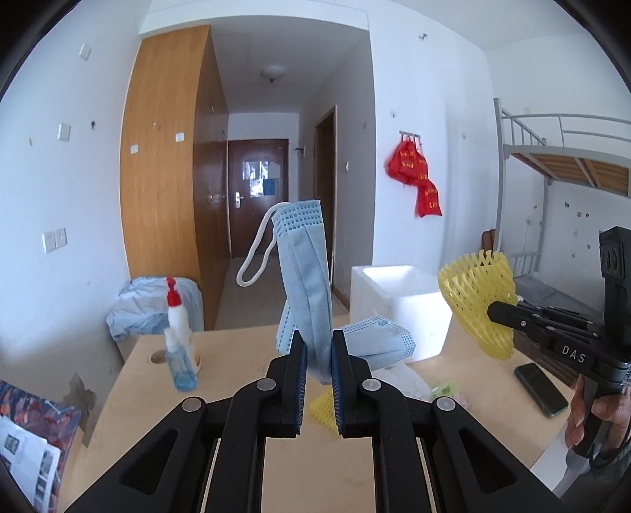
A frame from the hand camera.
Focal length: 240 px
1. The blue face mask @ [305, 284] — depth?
about 10.6 cm
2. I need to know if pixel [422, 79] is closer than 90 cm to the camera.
no
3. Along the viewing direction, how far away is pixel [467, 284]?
about 18.0 cm
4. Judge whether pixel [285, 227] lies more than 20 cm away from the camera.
no
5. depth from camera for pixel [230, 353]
about 49.1 cm
